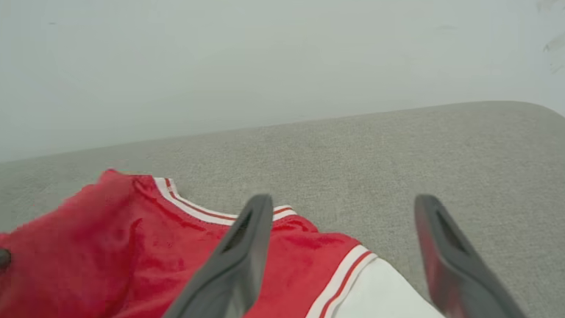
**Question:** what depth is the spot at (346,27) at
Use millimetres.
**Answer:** 609 mm

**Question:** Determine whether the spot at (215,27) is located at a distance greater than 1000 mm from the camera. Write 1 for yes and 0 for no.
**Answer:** 0

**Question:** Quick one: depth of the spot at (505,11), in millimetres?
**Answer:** 570 mm

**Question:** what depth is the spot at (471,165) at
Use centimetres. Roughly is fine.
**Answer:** 35 cm

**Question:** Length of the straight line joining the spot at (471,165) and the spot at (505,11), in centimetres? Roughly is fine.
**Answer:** 39 cm

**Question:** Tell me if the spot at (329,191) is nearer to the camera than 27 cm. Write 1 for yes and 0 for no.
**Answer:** 0

